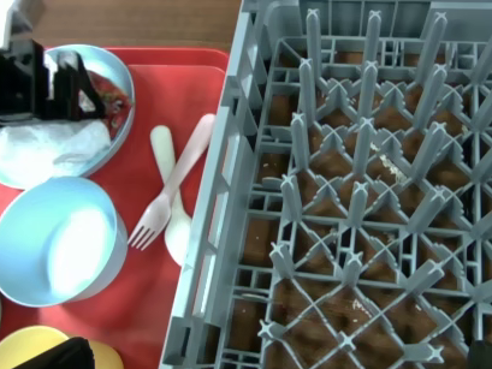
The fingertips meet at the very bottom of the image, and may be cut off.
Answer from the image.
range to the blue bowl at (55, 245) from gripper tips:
35.7 centimeters
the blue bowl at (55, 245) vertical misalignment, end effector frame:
11.3 centimeters down
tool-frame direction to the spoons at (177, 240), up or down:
down
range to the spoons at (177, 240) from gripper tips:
28.5 centimeters
